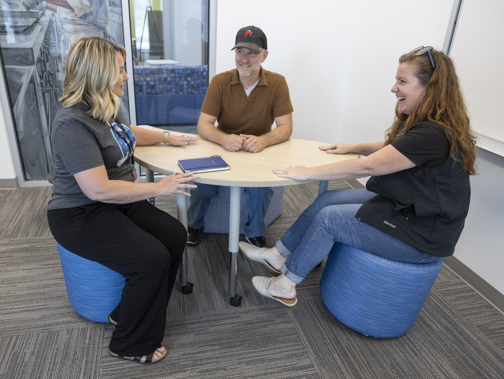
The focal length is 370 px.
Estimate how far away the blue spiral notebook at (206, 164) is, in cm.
164.2
